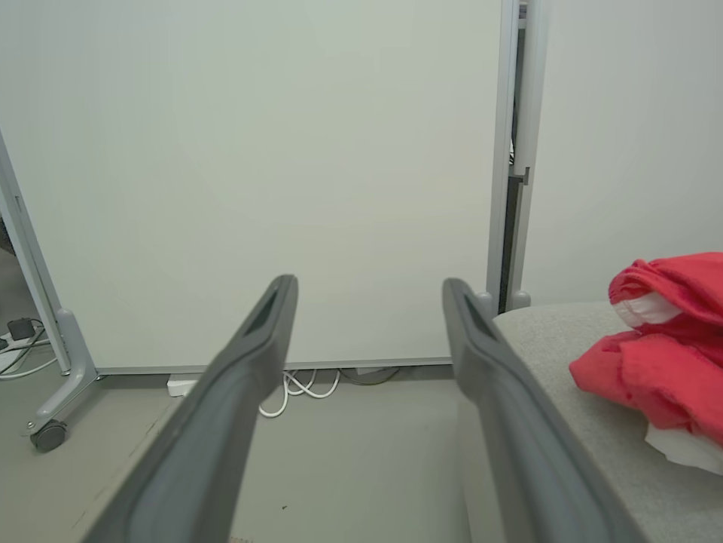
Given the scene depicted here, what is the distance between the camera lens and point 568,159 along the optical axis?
2.204 ft

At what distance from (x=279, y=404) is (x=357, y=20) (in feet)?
2.618

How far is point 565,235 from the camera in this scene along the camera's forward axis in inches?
28.75

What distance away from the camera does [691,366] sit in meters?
0.219

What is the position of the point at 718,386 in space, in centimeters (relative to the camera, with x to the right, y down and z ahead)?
(21.5, 6.9, 20.7)

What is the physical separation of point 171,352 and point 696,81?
1.204 metres

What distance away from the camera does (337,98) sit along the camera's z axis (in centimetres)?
65.9

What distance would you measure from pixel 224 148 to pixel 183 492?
739 millimetres

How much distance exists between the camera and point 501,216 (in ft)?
2.385

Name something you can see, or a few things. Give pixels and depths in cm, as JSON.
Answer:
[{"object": "clothing", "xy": [721, 354], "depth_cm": 22.6}]

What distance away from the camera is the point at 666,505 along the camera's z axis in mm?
228

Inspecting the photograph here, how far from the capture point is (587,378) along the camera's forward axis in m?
0.297

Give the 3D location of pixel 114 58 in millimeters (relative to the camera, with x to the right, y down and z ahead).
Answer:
(-446, -383, 652)

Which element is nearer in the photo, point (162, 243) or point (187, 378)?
point (162, 243)

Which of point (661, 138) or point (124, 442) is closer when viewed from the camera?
point (661, 138)

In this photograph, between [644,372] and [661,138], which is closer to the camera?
[644,372]

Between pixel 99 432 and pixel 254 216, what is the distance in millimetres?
609

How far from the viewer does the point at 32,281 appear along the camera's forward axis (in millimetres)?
966
